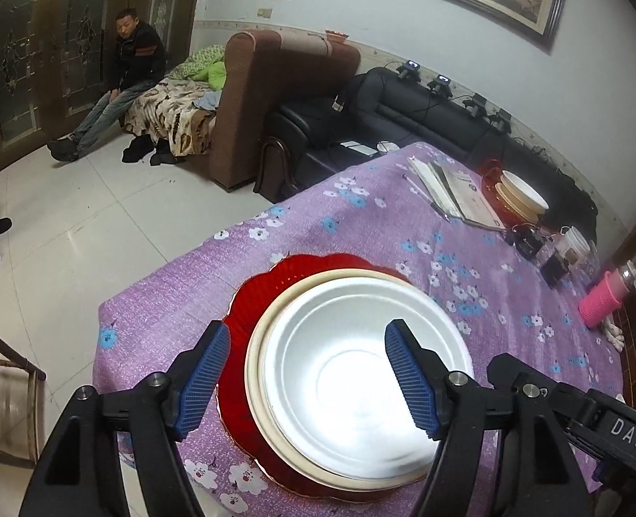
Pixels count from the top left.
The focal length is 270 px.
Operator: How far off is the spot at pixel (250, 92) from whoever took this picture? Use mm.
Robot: 1076mm.
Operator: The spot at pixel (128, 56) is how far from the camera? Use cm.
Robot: 130.2cm.
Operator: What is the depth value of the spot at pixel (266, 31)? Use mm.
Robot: 904mm.
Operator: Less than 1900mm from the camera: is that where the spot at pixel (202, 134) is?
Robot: Yes.
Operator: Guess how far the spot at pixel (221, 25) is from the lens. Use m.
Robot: 1.881m.
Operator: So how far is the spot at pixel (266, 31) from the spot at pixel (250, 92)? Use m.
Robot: 0.318m.
